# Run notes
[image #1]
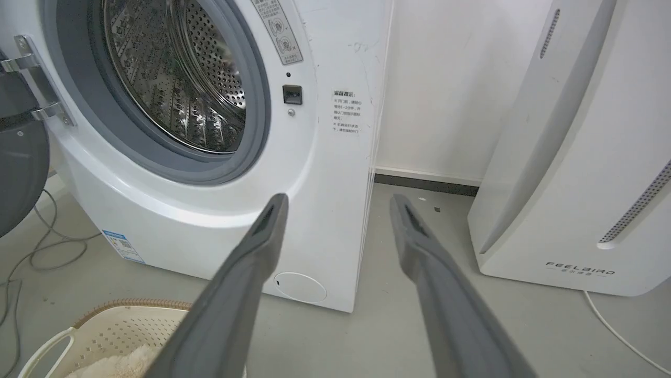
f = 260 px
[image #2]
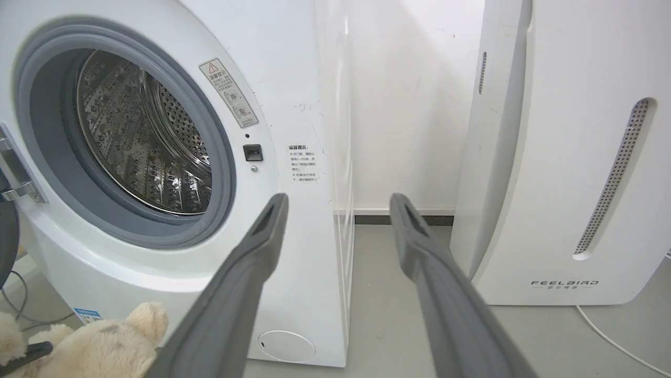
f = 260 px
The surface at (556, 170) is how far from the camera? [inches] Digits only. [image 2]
16.8
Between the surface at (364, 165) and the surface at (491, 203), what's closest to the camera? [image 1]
surface at (364, 165)
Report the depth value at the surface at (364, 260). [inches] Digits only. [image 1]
27.4
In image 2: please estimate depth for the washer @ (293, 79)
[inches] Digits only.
10.4
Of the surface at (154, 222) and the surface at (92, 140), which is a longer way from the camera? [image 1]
surface at (154, 222)
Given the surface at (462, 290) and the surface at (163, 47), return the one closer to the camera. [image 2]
surface at (462, 290)
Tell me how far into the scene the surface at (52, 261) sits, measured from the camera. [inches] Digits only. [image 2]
18.3
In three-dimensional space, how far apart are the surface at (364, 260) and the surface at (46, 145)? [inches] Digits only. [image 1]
27.0
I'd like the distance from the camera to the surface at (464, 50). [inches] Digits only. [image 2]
26.6
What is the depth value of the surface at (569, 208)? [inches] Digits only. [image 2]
18.0
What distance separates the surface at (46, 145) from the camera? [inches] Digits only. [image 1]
16.1
